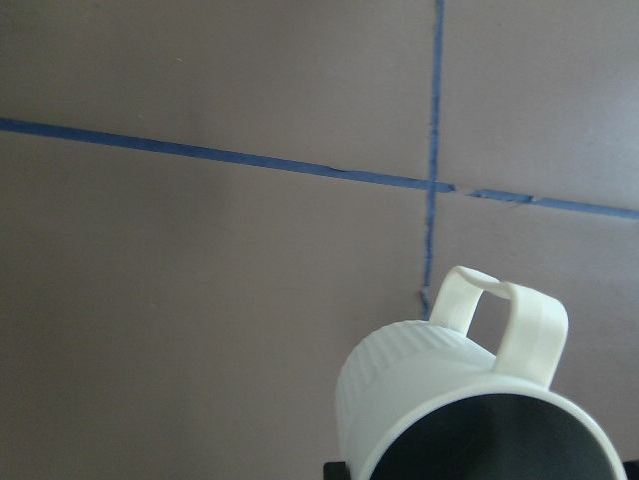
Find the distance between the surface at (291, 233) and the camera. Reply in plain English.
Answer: The estimated depth of the surface at (291, 233) from the camera is 43.1 centimetres.
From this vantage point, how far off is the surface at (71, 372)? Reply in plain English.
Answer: The z-distance from the camera to the surface at (71, 372) is 37.7 centimetres.
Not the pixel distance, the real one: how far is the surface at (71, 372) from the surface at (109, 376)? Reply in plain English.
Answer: A string stretched from the surface at (71, 372) to the surface at (109, 376) would measure 2.9 centimetres.
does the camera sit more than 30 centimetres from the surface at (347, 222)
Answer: yes
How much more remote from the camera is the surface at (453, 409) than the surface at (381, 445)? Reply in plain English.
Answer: Relative to the surface at (381, 445), the surface at (453, 409) is further back by 6.3 centimetres.
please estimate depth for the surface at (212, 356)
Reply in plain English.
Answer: Looking through the camera, the surface at (212, 356) is about 40.9 centimetres away.
